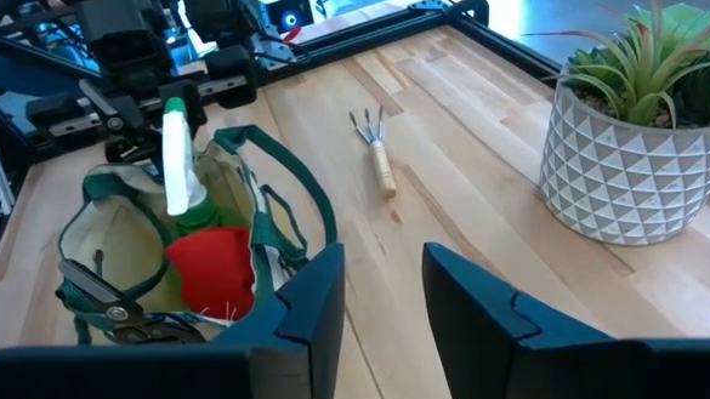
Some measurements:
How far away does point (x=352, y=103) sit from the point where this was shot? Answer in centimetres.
Looks like 56.5 cm.
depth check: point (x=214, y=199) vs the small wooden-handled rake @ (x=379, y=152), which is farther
Farther: the small wooden-handled rake @ (x=379, y=152)
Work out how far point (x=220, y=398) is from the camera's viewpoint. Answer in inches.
Approximately 1.4 in.
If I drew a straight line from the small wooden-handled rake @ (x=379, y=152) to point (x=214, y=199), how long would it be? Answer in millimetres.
Roughly 226 mm in a straight line.
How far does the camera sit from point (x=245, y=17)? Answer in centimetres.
56.9 cm or so.
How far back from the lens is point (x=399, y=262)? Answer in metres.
About 0.368 m from the camera.
